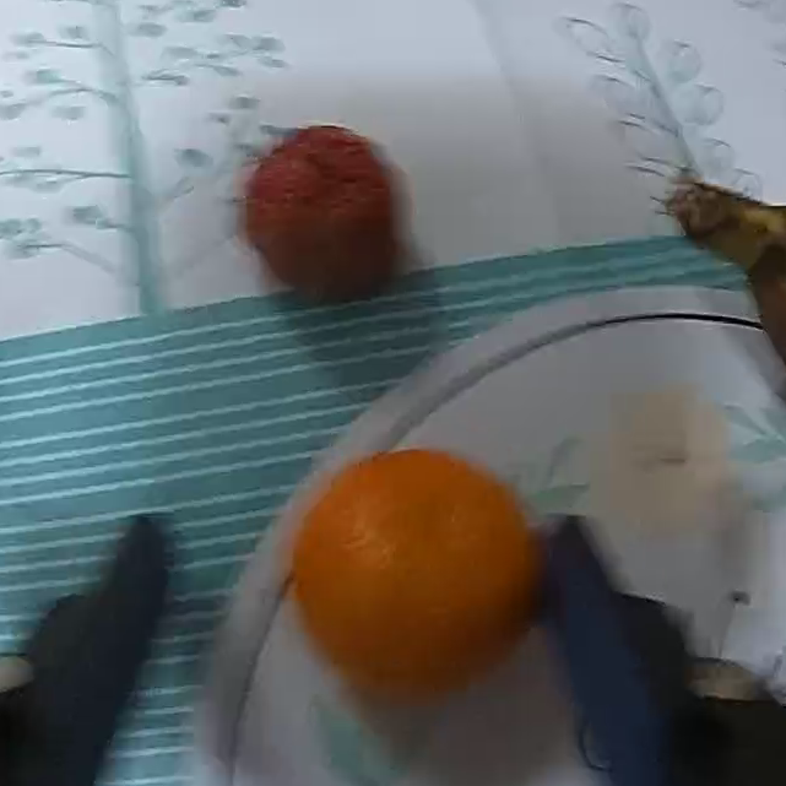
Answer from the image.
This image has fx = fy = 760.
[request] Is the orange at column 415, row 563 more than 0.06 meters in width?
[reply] No
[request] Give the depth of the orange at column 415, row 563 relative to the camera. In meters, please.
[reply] 0.099
